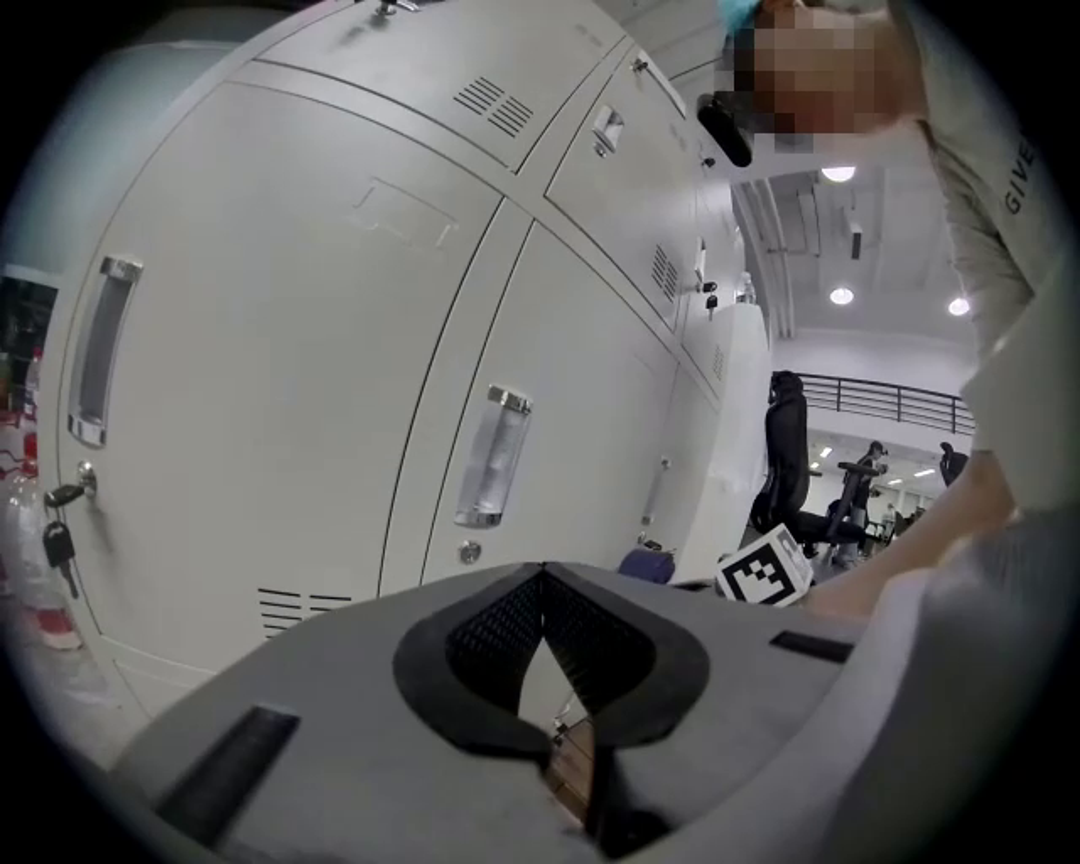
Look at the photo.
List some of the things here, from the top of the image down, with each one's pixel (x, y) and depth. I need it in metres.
- clear plastic bottle: [746, 292], 0.661 m
- white metal locker: [598, 382], 0.251 m
- dark blue object: [653, 566], 0.262 m

